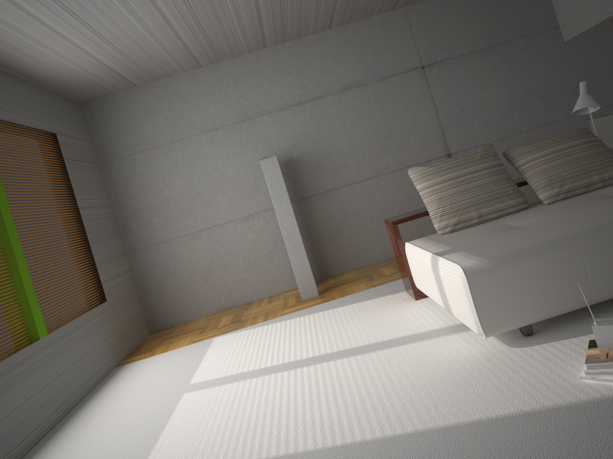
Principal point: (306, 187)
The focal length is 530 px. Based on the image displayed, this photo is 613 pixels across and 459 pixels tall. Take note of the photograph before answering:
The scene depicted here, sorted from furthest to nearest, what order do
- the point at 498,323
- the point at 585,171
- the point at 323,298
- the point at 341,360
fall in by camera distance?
the point at 323,298
the point at 585,171
the point at 341,360
the point at 498,323

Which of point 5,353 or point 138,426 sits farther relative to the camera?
point 5,353

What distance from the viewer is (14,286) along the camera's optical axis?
4291 millimetres

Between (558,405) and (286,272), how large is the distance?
4.88 m

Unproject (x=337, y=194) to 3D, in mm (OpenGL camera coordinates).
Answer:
(414, -96, -6979)

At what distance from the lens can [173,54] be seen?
611 centimetres

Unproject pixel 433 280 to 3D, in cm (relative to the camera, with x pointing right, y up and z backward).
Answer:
(90, -66, -376)

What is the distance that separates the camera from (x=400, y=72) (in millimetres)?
7019

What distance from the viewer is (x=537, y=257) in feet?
9.86

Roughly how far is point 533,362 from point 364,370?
3.42 feet

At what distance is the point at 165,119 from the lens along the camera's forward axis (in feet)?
22.8

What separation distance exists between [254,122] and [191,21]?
1911 millimetres

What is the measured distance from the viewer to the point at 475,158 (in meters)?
4.54

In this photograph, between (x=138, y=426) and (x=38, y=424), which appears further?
(x=38, y=424)

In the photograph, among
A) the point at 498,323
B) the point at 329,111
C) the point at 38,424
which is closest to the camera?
the point at 498,323

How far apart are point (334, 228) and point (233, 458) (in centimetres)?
443

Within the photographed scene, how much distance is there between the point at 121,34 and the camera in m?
5.09

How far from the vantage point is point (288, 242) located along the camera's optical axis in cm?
601

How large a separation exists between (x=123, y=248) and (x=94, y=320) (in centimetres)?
157

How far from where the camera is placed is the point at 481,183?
172 inches

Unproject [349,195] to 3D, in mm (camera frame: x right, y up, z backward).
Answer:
(565, -112, -6984)

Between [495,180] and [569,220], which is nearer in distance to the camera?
[569,220]

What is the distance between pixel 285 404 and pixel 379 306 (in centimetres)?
179
